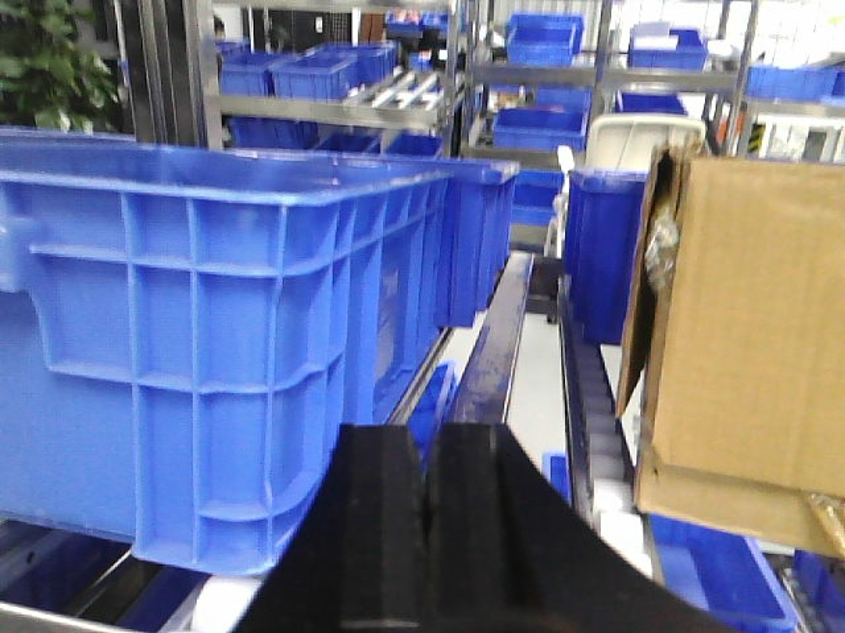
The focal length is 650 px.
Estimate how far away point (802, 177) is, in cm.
30.2
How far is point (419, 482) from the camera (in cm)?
9.7
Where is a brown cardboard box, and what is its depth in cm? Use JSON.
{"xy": [741, 330], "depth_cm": 31.8}
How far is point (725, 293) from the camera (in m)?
0.32
